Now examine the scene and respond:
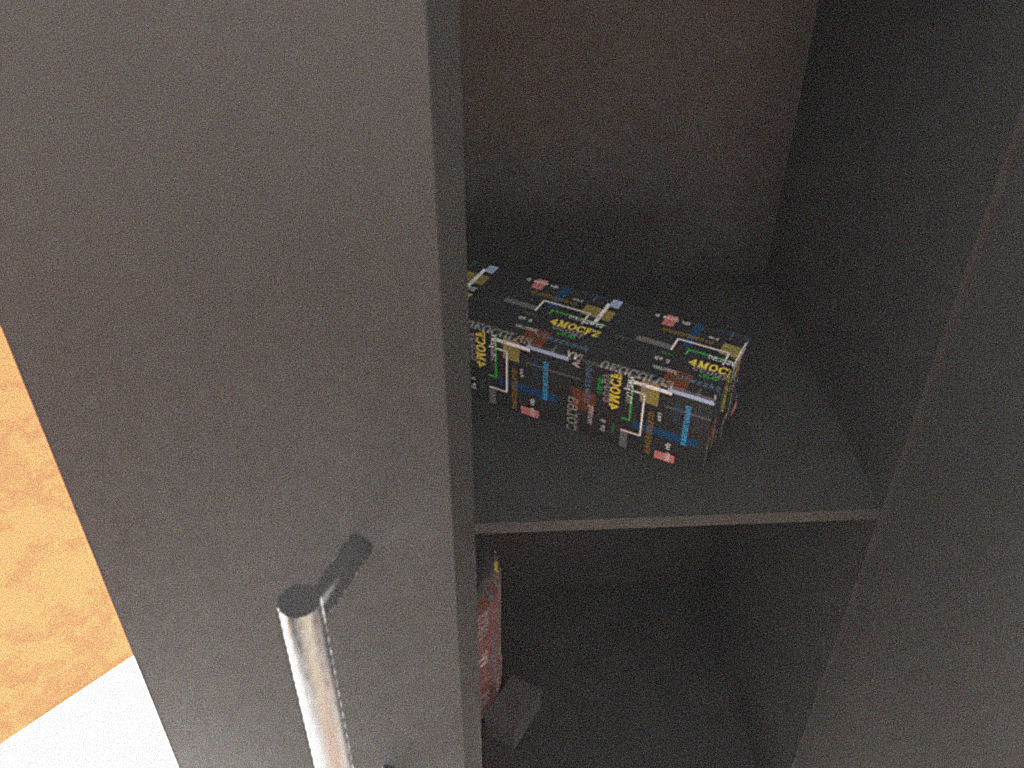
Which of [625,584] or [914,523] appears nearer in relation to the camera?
[914,523]

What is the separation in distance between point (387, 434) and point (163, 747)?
15.94 inches

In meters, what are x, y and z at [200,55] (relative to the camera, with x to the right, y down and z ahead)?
(-0.062, -0.065, 0.189)

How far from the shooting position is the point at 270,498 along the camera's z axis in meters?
0.27

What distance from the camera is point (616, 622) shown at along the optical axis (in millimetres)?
610

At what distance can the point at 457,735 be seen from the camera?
0.31m

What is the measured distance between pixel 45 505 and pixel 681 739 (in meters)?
1.36

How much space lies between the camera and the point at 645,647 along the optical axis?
1.951ft

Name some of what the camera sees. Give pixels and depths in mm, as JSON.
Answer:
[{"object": "block", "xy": [513, 711], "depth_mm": 539}]

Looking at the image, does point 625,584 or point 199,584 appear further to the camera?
point 625,584

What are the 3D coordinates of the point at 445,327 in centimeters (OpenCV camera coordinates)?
(-1.5, -1.2, 21.0)

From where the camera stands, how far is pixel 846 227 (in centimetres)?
38.2

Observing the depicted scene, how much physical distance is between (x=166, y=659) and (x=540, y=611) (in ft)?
0.99

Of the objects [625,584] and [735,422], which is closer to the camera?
[735,422]

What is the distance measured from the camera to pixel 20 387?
182.9 centimetres

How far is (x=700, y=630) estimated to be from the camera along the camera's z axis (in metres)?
0.60

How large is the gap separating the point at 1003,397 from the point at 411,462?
0.18 metres

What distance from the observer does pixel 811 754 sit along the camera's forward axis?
0.45m
